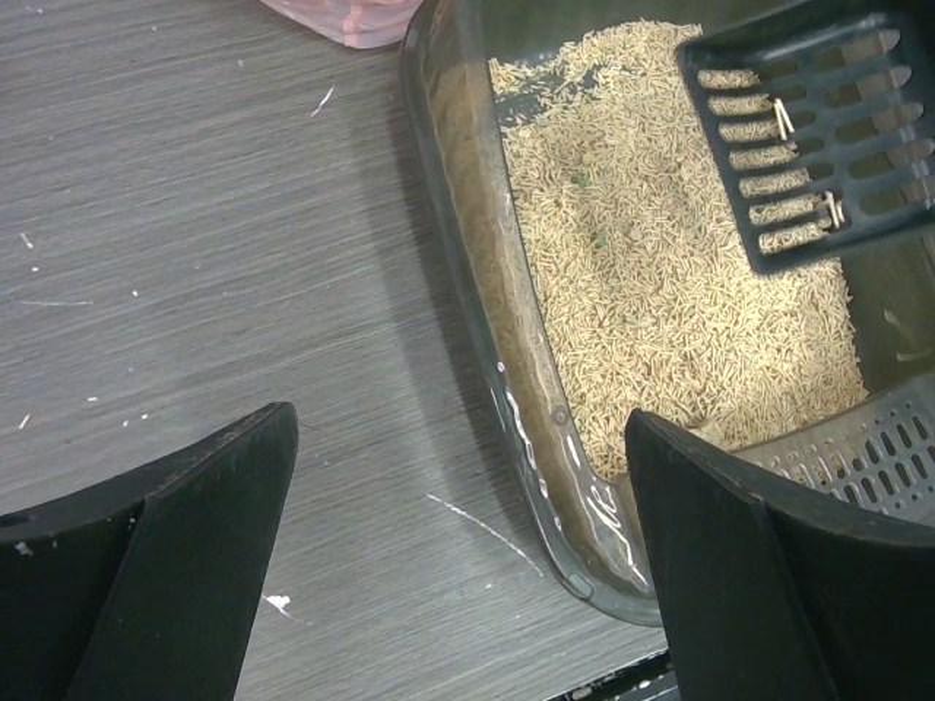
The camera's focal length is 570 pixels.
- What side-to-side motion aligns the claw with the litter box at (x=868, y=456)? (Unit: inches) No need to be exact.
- right: 8 in
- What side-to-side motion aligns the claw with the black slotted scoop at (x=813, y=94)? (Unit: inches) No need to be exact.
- right: 5 in
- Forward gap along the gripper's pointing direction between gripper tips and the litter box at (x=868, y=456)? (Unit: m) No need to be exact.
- approximately 0.06 m
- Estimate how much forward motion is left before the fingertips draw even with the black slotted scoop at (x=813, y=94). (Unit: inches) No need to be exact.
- approximately 6 in
